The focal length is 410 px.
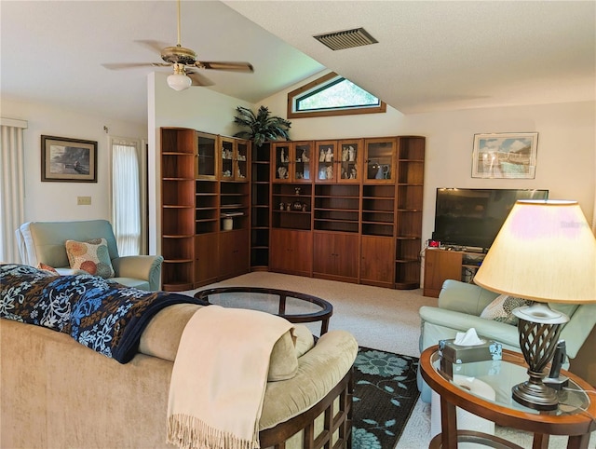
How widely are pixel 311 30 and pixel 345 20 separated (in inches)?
10.4

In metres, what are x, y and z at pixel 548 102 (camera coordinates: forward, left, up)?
(4.81, -2.92, 1.42)

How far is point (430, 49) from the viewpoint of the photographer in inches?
121

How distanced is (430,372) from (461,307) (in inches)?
55.0

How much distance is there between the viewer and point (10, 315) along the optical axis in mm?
1742

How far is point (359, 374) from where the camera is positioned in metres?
2.99

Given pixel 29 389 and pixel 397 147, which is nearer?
pixel 29 389

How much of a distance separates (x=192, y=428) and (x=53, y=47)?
14.0 feet

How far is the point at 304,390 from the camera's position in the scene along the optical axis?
1.33m

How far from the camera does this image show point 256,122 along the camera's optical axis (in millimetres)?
6355

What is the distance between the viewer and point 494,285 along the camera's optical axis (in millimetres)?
1536

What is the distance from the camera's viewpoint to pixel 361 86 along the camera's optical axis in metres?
4.22

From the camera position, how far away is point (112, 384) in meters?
1.46

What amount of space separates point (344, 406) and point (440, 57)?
2724 millimetres

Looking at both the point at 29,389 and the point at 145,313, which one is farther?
the point at 29,389

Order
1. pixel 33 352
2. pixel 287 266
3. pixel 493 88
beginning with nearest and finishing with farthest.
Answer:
pixel 33 352 < pixel 493 88 < pixel 287 266

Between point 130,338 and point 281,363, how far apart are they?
1.70ft

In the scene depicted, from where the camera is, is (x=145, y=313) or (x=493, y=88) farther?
(x=493, y=88)

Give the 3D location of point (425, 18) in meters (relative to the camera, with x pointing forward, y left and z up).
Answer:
(2.52, -0.77, 1.26)

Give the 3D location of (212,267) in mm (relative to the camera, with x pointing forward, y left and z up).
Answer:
(5746, 1182, -601)

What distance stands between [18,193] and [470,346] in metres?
5.34

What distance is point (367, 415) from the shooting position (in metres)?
2.45

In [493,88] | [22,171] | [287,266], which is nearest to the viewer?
[493,88]
